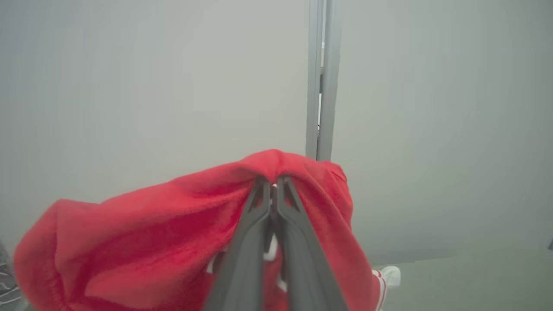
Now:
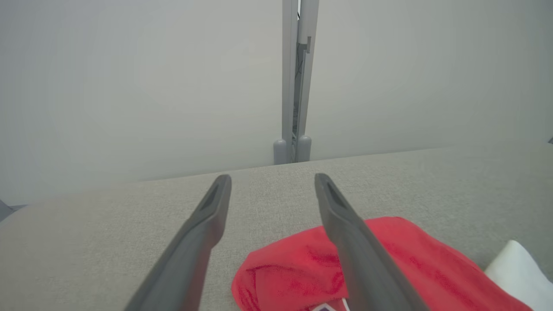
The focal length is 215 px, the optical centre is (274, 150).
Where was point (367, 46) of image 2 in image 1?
[376, 168]
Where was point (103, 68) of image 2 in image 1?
[165, 179]
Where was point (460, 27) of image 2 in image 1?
[451, 154]
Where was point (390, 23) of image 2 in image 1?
[393, 153]
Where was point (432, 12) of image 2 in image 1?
[425, 144]
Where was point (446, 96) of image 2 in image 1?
[450, 206]
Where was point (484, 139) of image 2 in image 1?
[495, 243]
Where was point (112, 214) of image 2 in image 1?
out of view
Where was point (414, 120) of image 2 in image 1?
[424, 227]
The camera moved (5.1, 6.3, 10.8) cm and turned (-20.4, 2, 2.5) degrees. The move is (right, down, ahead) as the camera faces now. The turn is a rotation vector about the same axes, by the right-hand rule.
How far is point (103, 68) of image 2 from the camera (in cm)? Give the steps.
Match in image 1: (165, 179)
Lens distortion: too large to triangulate
Estimated depth ≈ 43.8 cm
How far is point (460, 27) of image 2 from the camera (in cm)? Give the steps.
Match in image 1: (451, 154)
Lens distortion: too large to triangulate
Estimated depth ≈ 47.7 cm
